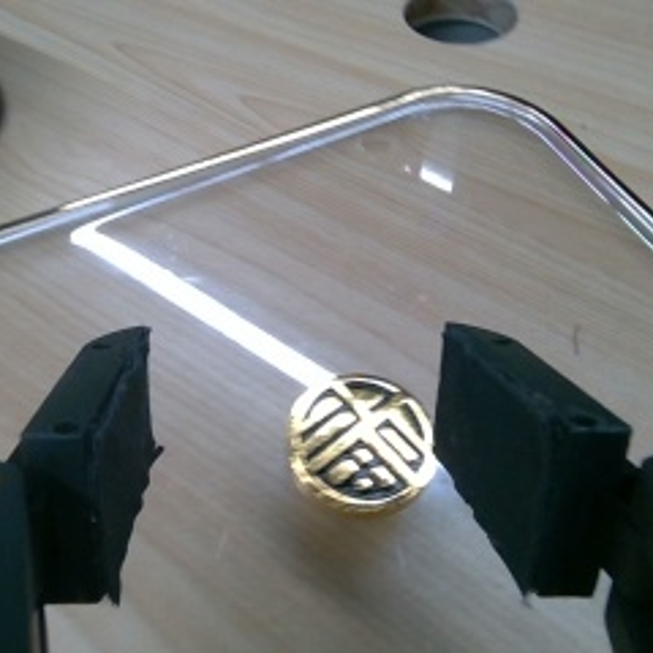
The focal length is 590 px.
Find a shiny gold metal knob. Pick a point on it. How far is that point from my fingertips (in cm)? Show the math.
Where the fingertips would meet: pixel (290, 360), depth ≈ 11.2 cm
Shiny gold metal knob: pixel (360, 444), depth ≈ 15.6 cm
Forward = object depth - fingertip depth = 15.6 - 11.2 = 4.4 cm
Right of the fingertips ≈ 2.2 cm
Down from the fingertips ≈ 2.5 cm
Straight-line distance = √(forward² + right² + down²) = √(4.4² + 2.2² + 2.5²) = 5.5 cm
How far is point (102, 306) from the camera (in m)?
0.19
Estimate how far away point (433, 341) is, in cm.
17.6
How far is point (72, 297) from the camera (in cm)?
19.6
